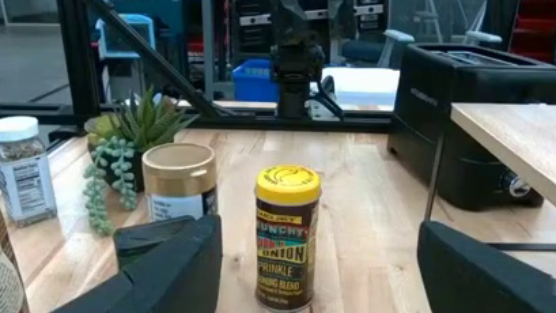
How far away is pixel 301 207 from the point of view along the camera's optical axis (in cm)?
31.3

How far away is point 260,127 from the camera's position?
2.520 ft

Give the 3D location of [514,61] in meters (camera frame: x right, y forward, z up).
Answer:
(0.301, 0.558, 0.120)

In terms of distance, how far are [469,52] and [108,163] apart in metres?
0.504

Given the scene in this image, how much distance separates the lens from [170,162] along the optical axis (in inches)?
13.88

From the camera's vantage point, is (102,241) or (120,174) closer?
(102,241)

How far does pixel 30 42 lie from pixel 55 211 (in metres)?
5.742

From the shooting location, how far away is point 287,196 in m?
0.309

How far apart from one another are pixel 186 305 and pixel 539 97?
50.1 cm

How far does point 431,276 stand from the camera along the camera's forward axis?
0.098m

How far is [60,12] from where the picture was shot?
70.5 centimetres

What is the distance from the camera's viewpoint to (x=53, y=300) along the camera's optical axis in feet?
1.171

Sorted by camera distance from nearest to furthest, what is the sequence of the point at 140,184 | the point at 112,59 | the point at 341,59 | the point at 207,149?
the point at 207,149 < the point at 140,184 < the point at 112,59 < the point at 341,59

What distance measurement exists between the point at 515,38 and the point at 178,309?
4.702 metres

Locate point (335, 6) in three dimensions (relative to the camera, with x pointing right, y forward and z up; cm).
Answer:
(6.5, 50.2, 17.0)

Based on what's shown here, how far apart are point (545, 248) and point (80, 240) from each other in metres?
0.465

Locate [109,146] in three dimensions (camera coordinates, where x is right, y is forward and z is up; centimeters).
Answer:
(-19.0, 50.0, 1.1)

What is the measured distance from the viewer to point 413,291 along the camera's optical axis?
1.214 feet

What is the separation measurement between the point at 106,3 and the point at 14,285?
552 mm

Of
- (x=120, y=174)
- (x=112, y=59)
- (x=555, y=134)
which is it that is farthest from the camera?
(x=112, y=59)

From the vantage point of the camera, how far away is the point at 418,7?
3.522 m

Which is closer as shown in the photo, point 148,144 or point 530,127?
point 530,127
